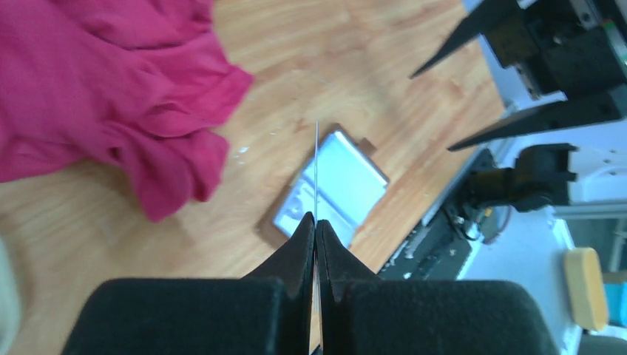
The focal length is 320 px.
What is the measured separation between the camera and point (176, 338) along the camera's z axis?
0.031 m

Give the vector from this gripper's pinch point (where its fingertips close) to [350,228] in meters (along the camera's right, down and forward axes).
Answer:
(0.037, 0.036, 0.218)

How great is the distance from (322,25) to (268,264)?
37.5 centimetres

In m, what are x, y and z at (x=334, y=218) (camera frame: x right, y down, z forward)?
(0.017, 0.042, 0.354)

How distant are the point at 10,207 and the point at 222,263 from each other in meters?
0.150

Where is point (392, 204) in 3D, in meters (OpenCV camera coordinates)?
(0.098, 0.032, 0.430)

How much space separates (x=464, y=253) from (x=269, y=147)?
0.374 metres

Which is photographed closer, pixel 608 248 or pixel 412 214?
pixel 412 214

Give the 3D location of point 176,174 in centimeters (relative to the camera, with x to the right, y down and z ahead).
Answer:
(-10.3, -0.4, 22.9)

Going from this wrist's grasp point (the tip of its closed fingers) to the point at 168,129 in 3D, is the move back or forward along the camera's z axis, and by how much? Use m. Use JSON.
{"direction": "forward", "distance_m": 0.088}

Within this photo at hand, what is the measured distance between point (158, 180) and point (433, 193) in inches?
15.36

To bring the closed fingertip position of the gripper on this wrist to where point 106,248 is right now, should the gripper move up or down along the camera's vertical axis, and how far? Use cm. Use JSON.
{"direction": "down", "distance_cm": 3.2}

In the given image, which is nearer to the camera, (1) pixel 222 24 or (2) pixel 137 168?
(2) pixel 137 168

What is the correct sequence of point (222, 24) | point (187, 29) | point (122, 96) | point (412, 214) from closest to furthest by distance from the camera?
point (122, 96)
point (187, 29)
point (222, 24)
point (412, 214)

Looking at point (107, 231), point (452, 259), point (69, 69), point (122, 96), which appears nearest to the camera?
point (69, 69)

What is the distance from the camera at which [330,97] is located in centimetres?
38.6

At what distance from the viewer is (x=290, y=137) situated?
13.60 inches

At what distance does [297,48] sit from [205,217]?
0.217 meters

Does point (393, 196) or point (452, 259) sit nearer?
point (393, 196)

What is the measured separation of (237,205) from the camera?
0.300m

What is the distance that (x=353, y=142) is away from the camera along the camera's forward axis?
0.374 metres

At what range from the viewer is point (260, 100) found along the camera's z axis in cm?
32.9

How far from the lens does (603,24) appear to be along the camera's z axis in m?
0.197

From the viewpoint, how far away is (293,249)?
0.327ft

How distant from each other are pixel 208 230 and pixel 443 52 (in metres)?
0.252

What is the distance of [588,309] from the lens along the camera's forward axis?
2.407ft

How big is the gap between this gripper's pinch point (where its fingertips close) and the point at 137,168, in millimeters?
143
